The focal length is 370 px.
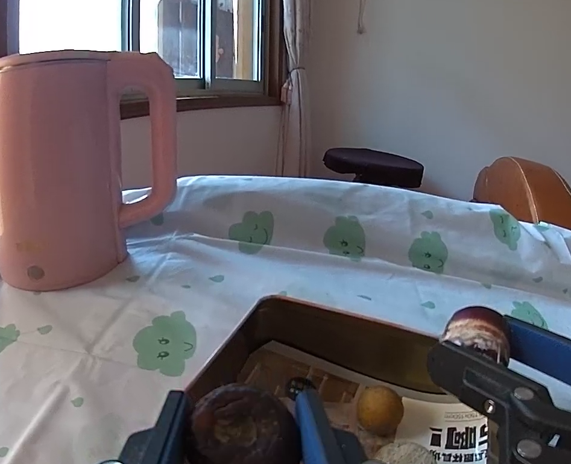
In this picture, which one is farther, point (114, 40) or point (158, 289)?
point (114, 40)

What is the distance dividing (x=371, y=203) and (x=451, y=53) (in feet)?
7.521

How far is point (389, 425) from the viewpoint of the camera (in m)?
0.168

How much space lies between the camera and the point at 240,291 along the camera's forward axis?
30.4 cm

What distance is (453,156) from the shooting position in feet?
7.517

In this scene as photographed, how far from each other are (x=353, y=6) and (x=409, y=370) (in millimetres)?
2649

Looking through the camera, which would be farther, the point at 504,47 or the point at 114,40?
the point at 504,47

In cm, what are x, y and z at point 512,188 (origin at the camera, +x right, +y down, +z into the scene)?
(97.6, -23.3, 137.4)

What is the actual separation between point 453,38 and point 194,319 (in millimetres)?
2554

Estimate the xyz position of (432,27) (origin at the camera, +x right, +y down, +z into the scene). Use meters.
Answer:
(0.997, -1.414, 2.067)

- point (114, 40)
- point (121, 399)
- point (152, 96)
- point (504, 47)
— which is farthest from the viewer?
point (504, 47)

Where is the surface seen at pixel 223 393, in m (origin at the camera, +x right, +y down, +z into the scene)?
(-0.019, 0.049, 0.104)

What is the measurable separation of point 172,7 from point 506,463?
1.855 meters

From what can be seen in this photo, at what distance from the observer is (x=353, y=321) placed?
206 millimetres

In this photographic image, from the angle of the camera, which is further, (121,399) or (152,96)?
(152,96)

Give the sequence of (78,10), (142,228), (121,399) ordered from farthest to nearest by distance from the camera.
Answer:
(78,10)
(142,228)
(121,399)

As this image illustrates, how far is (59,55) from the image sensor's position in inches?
9.24

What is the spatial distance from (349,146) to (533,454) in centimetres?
258.8

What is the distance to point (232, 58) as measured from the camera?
6.541 ft

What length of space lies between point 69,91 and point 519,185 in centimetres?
154.7

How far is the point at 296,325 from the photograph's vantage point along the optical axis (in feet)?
0.730

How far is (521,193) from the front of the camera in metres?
1.269

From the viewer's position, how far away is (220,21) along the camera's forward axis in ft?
5.909
